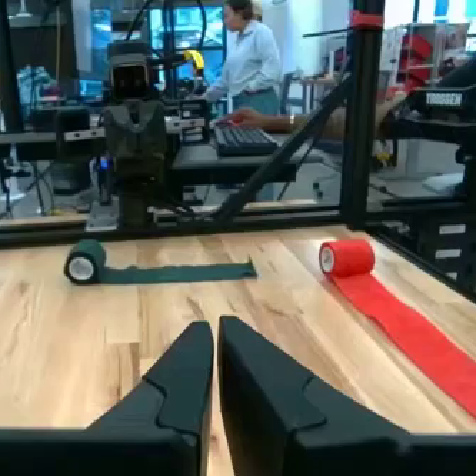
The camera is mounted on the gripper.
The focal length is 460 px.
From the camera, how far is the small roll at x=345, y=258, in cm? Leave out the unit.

56.9

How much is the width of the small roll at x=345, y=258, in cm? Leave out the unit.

4.4

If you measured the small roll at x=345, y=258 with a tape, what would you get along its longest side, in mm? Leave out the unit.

65

